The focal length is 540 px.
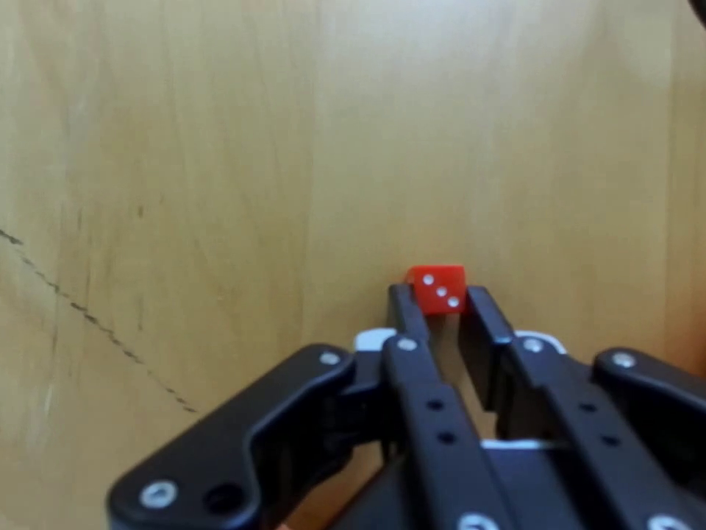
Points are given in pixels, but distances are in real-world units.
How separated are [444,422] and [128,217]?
0.127 m

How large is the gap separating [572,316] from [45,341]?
0.567 feet

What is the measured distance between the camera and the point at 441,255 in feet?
0.595

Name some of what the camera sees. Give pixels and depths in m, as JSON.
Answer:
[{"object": "red die", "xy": [439, 288], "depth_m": 0.168}]

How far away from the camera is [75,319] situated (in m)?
0.170

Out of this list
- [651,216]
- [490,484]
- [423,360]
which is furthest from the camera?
[651,216]

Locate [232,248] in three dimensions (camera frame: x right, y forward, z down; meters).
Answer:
(-0.039, 0.175, -0.005)

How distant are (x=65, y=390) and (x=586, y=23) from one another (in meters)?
0.213

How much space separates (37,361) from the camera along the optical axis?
16.9cm

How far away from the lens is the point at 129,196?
0.173 metres

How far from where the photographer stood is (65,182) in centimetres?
17.1

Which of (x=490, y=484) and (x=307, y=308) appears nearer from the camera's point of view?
(x=490, y=484)

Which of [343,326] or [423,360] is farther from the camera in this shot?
[343,326]

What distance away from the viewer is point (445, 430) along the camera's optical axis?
0.297ft

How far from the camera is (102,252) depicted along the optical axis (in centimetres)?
17.2

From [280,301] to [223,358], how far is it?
26 millimetres

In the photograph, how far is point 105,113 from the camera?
0.569 feet

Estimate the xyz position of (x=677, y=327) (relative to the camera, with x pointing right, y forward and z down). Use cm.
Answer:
(11.1, 18.7, 2.1)
